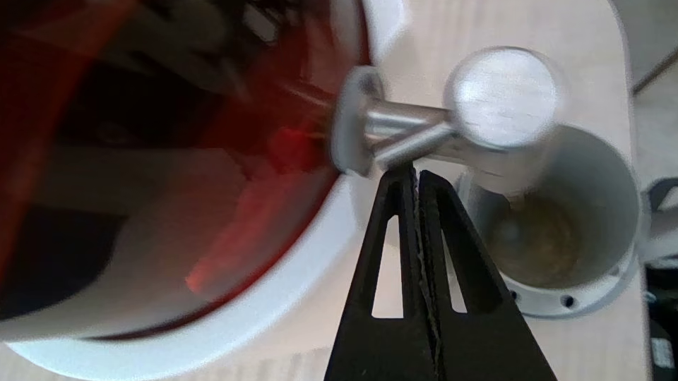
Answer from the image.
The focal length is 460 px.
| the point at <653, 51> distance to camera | 1062 mm |
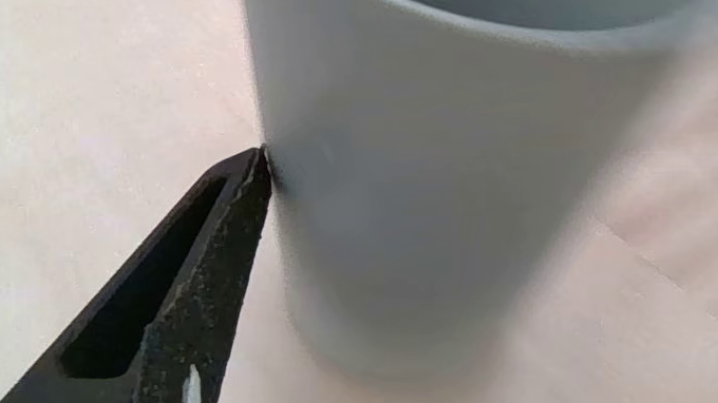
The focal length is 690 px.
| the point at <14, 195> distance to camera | 212 mm |
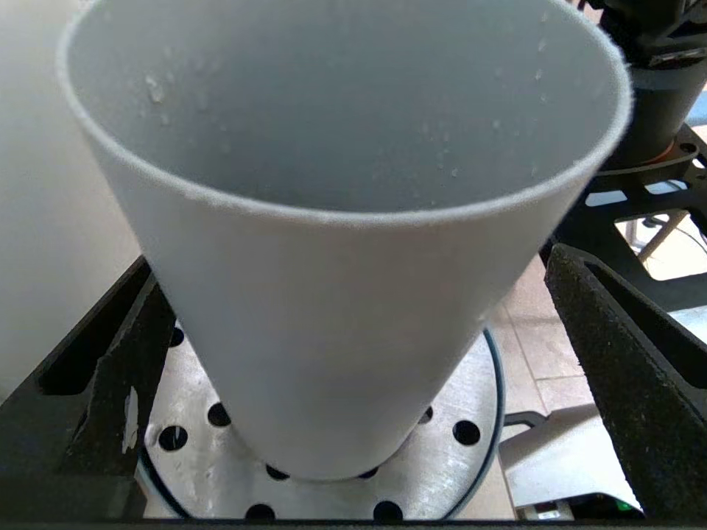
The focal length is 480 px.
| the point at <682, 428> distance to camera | 78 mm |
